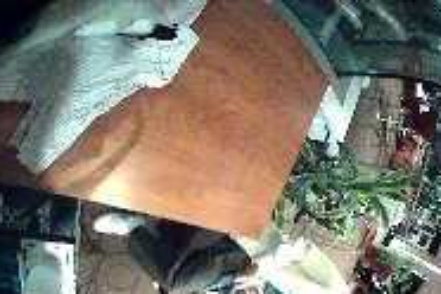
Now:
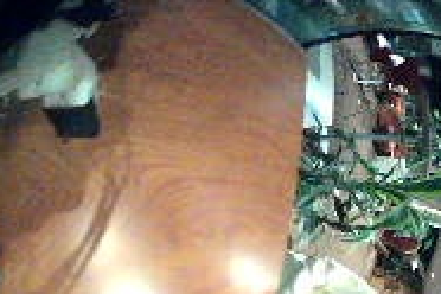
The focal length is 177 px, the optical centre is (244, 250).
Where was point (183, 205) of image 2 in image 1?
[236, 127]
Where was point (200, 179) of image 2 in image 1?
[248, 119]
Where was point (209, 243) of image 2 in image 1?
[240, 156]
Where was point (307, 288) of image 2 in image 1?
[285, 259]
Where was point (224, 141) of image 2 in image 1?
[266, 108]
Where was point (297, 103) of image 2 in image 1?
[313, 107]
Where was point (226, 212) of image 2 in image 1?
[254, 144]
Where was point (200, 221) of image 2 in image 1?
[240, 141]
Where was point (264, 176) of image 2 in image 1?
[280, 138]
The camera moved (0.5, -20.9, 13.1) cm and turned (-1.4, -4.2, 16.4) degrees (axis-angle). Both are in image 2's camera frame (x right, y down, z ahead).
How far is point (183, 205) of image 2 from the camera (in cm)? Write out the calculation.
In image 1: (236, 127)
Lens distortion: too large to triangulate
Depth ≈ 20.6 cm
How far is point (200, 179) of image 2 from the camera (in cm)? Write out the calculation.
In image 1: (248, 119)
Lens distortion: too large to triangulate
Depth ≈ 20.9 cm
